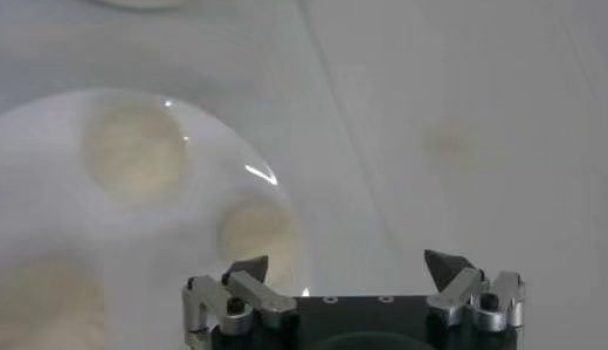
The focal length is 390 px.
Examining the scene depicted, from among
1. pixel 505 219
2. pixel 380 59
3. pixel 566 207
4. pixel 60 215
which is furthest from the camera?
pixel 380 59

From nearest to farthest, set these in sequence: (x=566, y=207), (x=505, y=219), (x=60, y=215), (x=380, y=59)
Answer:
(x=60, y=215), (x=566, y=207), (x=505, y=219), (x=380, y=59)

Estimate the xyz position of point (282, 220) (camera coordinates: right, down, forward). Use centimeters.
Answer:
(-2.3, 5.0, 43.0)

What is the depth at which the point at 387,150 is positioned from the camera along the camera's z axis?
1.896 ft

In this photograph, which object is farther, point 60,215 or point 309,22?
point 309,22

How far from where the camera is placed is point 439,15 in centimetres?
50.2

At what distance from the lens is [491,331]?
14.3 centimetres

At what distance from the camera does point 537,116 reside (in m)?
0.439

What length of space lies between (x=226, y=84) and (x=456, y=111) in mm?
300

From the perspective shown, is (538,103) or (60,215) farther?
(538,103)

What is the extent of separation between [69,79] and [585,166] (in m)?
0.532

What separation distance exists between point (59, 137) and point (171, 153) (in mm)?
92

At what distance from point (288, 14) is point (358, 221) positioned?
1.130ft

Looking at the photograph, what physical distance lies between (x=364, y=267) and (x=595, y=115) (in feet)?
1.093

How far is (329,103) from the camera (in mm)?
605

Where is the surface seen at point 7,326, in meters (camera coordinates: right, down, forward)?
(-0.187, 0.095, 0.256)

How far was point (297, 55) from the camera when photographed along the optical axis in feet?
1.935

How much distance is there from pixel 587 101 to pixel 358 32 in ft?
1.062

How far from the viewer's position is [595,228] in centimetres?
41.4

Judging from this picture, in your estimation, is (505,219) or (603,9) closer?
(603,9)

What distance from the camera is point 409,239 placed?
0.574 meters

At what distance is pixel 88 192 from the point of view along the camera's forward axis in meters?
0.317

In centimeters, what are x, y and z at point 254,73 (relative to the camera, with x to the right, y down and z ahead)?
(-6.4, -13.4, 51.1)
